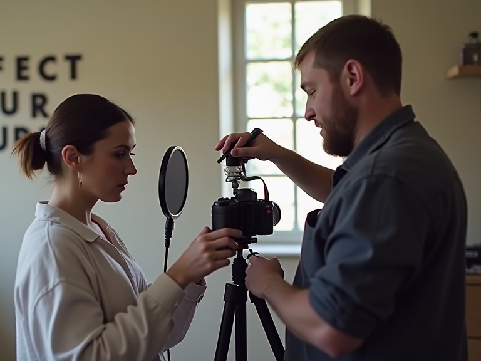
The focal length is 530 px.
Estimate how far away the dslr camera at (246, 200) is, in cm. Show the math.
Edges: (242, 157), (242, 250)
Actual size: about 19.8 cm
Size in the image = 250 - 157 = 93 px
Distance from the camera = focal length * actual size / size in the image = 530 * 19.8 / 93 = 112.8 cm
